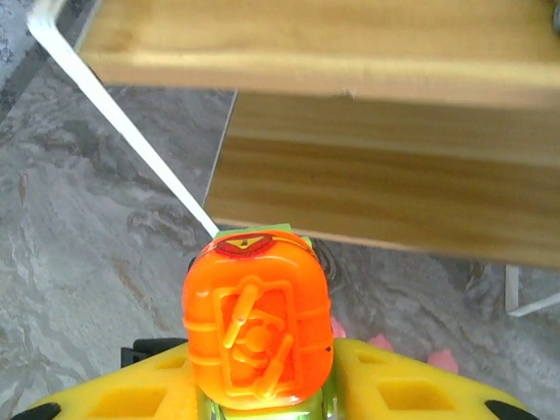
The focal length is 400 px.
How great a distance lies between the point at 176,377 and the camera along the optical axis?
72 millimetres

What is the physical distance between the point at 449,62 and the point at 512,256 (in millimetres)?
190

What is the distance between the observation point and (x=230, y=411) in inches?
2.93

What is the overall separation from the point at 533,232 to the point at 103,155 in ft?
1.72

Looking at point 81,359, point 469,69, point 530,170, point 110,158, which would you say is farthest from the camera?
point 110,158

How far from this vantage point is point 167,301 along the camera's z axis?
0.47 metres

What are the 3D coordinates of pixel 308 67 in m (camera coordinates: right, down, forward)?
(0.011, -0.053, 0.148)

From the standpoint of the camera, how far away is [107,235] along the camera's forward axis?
51.1 cm

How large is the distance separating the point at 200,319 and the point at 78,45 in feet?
0.50

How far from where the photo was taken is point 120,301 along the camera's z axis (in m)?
0.47

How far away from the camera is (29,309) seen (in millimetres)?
486

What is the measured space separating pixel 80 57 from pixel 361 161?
0.22 metres

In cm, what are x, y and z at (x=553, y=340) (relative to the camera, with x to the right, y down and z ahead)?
(27.0, 12.9, 39.8)

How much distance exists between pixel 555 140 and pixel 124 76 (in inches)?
12.20

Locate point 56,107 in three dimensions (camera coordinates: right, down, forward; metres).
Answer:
(-0.353, -0.162, 0.614)

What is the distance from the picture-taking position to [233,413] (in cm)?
7.5

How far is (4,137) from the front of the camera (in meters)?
0.61

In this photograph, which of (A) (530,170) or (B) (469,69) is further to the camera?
(A) (530,170)

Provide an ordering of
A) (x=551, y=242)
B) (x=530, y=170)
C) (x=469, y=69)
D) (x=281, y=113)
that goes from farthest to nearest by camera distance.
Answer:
(x=281, y=113), (x=530, y=170), (x=551, y=242), (x=469, y=69)

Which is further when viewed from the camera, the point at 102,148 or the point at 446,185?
the point at 102,148

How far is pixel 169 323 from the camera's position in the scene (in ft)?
1.50

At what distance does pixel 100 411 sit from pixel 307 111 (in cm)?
31.4

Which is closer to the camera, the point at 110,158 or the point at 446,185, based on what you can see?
the point at 446,185
